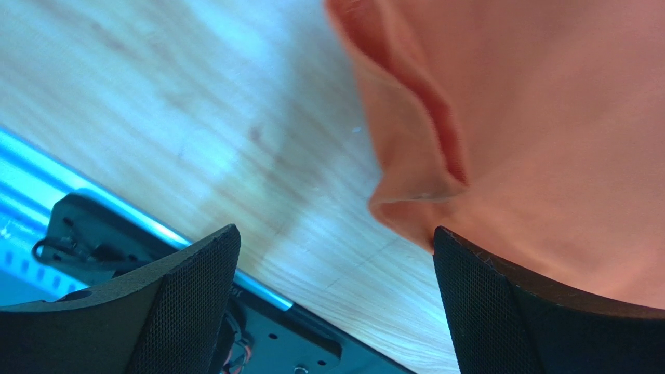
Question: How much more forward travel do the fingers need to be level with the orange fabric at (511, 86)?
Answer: 3.1cm.

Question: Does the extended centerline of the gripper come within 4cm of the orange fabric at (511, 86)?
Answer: No.

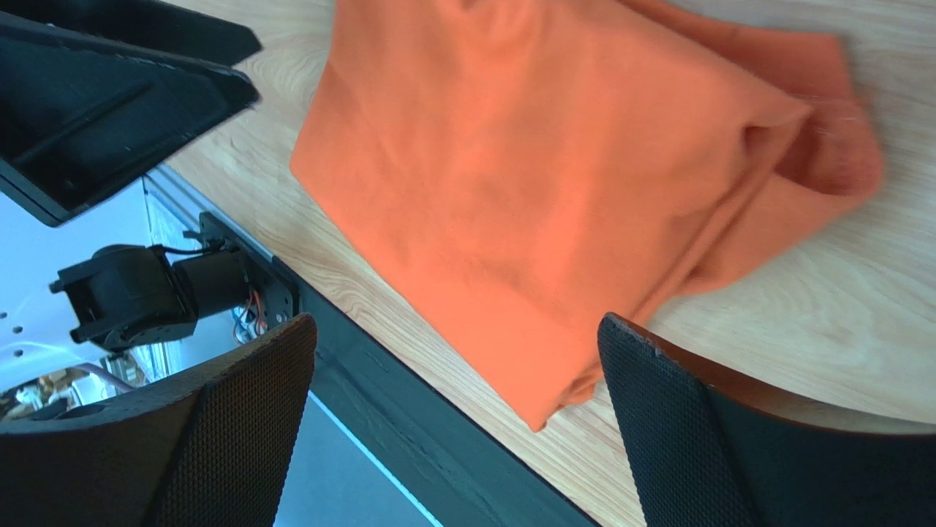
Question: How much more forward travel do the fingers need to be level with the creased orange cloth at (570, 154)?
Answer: 7.5cm.

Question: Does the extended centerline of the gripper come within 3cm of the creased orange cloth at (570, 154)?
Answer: No.

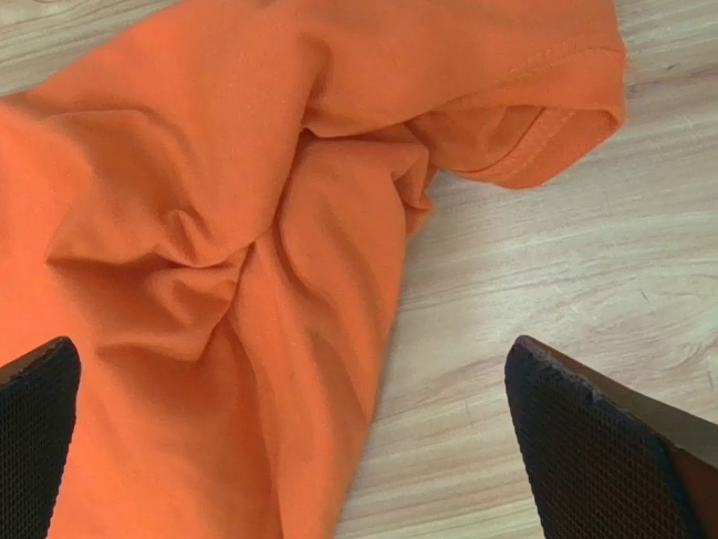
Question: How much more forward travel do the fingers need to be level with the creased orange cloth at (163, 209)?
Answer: 10.4cm.

